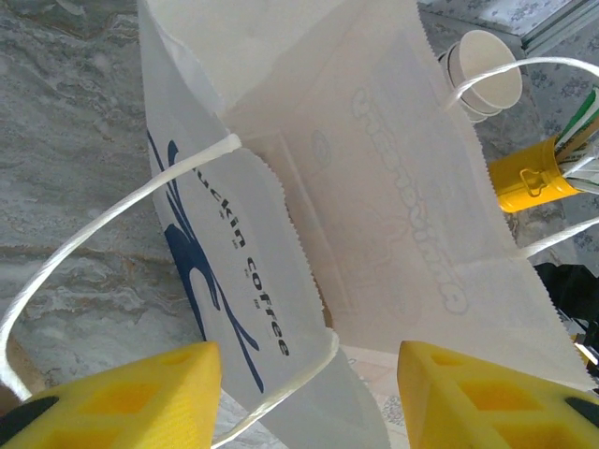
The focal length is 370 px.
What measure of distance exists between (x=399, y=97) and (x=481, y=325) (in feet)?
0.397

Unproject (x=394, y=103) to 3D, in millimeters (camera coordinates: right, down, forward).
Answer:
(46, -62, 187)

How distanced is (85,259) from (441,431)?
0.371m

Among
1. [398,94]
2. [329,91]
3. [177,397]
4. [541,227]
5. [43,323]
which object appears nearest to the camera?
[177,397]

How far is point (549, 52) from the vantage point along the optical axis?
75.7 centimetres

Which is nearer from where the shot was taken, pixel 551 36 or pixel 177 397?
pixel 177 397

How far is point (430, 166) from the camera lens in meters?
0.181

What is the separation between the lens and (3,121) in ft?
1.150

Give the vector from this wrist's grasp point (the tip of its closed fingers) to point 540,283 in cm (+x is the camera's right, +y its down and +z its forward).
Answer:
(9.7, -1.1, 5.8)

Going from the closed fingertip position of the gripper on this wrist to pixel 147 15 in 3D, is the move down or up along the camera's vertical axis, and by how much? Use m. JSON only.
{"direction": "up", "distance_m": 0.108}

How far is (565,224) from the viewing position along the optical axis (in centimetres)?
65.6

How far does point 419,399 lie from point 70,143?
411 mm

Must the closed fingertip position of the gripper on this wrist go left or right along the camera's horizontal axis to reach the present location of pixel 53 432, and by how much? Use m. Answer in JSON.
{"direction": "left", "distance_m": 0.040}

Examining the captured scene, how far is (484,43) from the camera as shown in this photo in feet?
1.266

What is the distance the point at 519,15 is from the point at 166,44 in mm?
825

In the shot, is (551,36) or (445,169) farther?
(551,36)

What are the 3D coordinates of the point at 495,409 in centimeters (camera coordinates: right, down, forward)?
(3.7, 3.5, 6.9)

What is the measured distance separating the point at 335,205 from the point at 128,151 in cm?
25.3

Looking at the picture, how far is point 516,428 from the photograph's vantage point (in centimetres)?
5.7

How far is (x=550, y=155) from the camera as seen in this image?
496 mm

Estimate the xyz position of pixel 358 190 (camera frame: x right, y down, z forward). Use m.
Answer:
(0.035, -0.022, 0.235)

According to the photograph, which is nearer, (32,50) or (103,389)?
(103,389)

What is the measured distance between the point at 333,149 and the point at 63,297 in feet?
0.938

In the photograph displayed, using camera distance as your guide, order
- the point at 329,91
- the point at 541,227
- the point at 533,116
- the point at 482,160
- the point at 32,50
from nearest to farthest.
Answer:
1. the point at 482,160
2. the point at 329,91
3. the point at 32,50
4. the point at 541,227
5. the point at 533,116

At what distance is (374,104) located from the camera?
0.657ft

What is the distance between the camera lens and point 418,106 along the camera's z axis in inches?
6.91

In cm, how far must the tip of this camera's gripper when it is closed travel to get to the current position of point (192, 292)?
27.3
